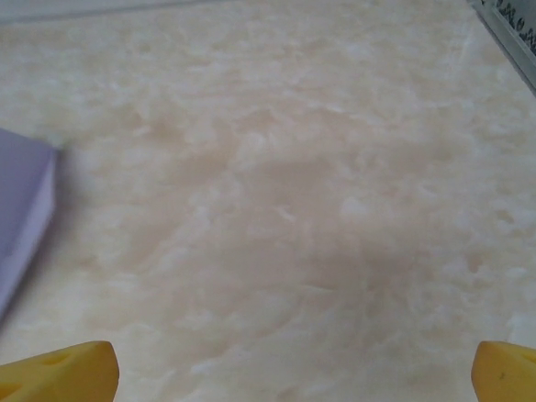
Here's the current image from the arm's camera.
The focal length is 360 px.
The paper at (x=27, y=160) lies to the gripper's left.
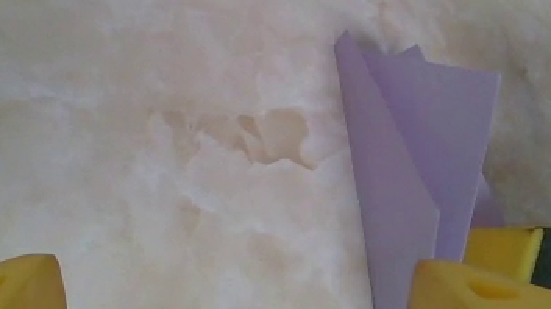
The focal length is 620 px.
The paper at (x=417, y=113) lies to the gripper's right.
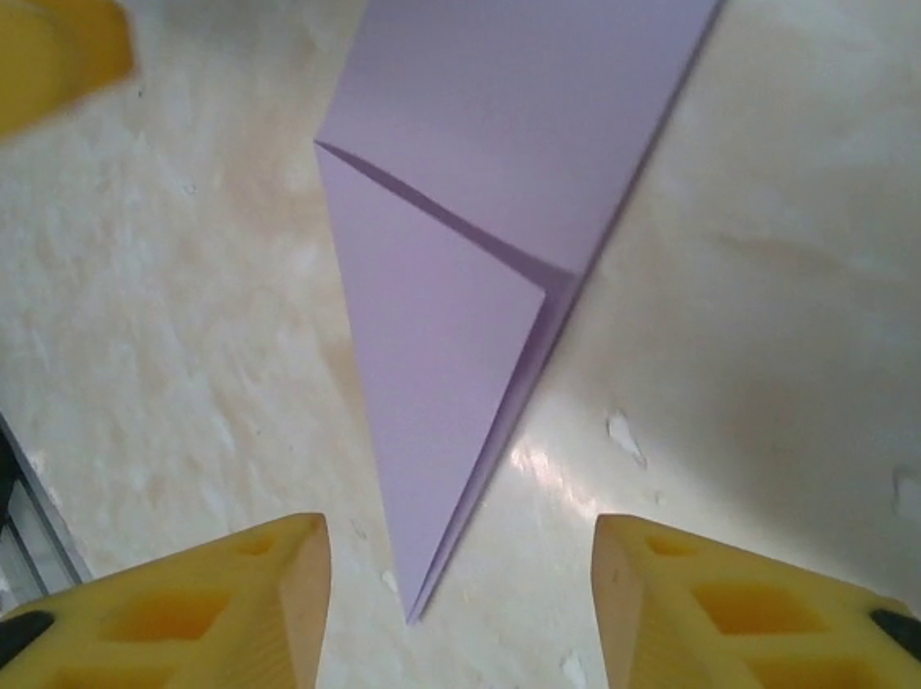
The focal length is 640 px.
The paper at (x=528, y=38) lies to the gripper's right.
